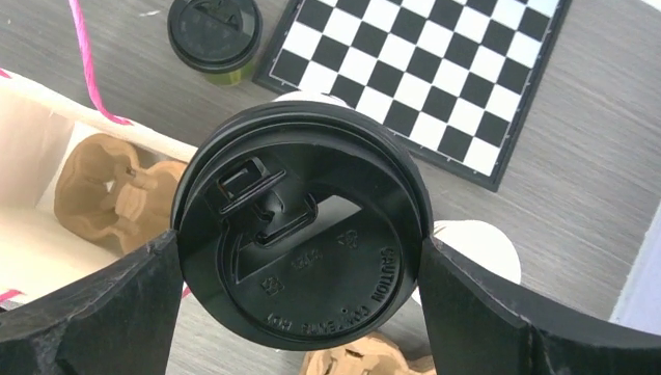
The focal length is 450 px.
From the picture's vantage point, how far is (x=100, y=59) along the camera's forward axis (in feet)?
1.672

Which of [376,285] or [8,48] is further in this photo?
[8,48]

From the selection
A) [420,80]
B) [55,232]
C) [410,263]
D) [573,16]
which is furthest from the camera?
[573,16]

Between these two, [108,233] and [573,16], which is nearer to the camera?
[108,233]

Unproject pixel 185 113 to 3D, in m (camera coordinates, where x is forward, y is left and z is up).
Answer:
(0.520, 0.171, 0.087)

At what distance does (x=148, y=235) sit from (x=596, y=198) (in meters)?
0.537

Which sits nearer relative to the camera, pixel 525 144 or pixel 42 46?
pixel 42 46

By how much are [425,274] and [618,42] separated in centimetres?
62.0

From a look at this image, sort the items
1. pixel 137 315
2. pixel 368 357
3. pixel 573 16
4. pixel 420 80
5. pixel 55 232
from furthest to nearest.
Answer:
pixel 573 16
pixel 420 80
pixel 368 357
pixel 55 232
pixel 137 315

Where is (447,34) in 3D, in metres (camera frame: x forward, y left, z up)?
(0.545, -0.141, 0.184)

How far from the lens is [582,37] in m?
0.590

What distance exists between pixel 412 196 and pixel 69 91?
0.500 meters

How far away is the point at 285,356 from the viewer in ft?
1.713

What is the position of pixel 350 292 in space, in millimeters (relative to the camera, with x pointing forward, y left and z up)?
(152, -6, -35)

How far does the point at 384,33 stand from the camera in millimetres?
535

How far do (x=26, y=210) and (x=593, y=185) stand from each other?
2.194 feet

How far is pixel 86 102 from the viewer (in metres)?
0.506

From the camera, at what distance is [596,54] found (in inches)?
23.30

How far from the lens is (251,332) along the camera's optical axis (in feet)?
0.505

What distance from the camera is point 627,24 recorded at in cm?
60.0

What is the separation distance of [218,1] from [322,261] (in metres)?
0.347

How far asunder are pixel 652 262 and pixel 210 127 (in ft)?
1.897

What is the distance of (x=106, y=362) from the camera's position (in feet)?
0.279
